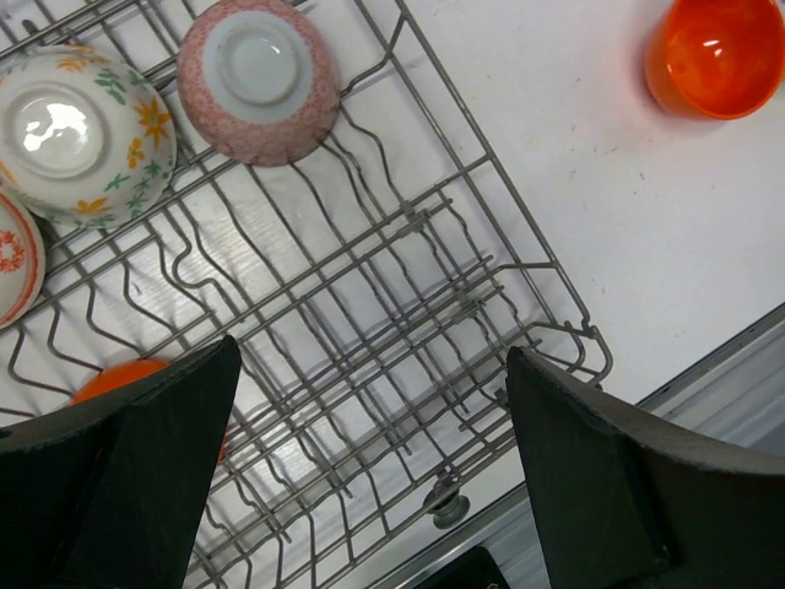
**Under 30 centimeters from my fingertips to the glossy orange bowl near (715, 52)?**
nope

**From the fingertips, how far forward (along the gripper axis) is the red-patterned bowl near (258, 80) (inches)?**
8.5 inches.

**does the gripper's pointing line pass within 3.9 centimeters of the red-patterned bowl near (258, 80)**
nope

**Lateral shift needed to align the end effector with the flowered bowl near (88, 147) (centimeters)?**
Maybe 17.8 centimeters to the left.

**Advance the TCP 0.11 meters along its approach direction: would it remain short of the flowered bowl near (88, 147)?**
yep

